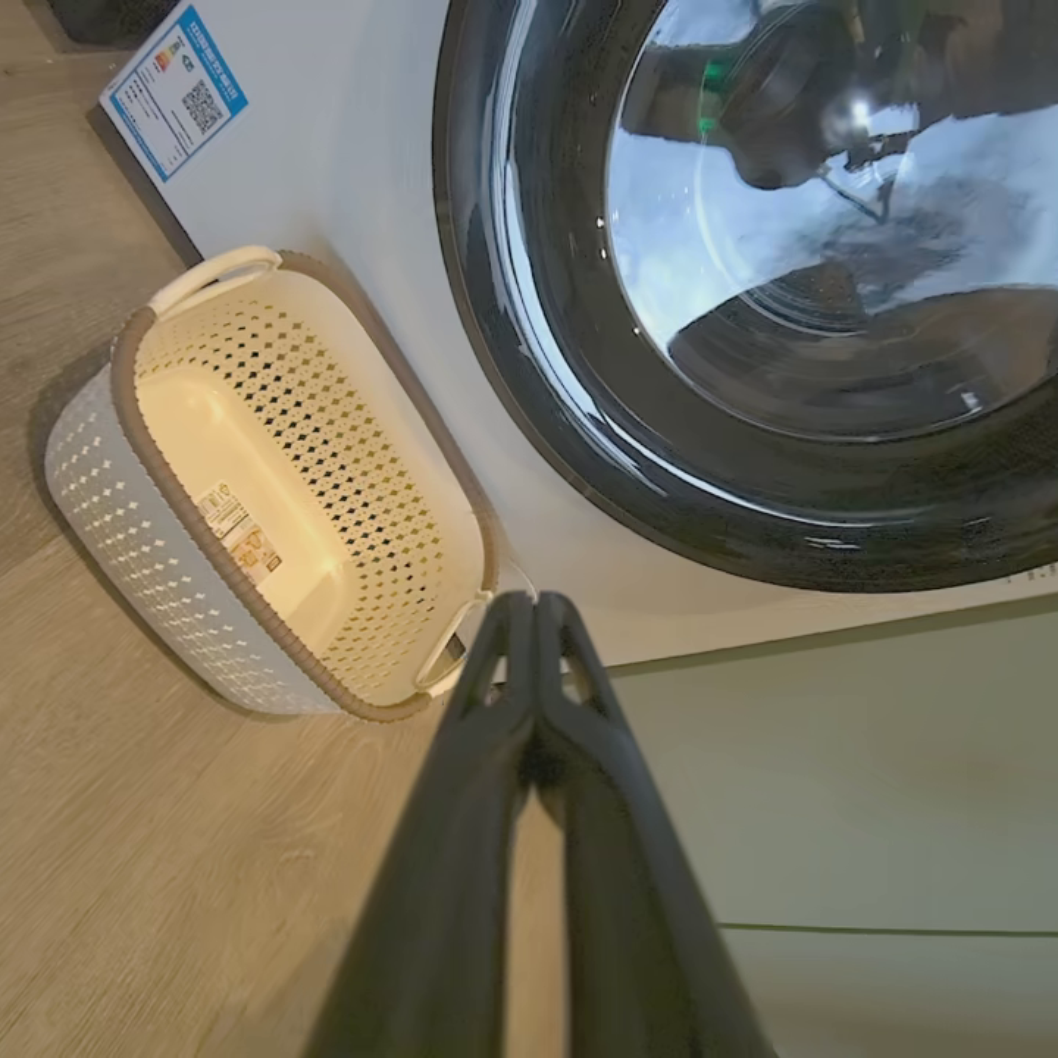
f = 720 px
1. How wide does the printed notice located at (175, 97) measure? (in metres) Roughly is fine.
0.07 metres
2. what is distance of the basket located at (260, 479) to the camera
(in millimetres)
582 millimetres
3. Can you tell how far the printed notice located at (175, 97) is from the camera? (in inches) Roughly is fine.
20 inches
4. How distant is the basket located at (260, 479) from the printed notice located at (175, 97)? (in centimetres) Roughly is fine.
28 centimetres
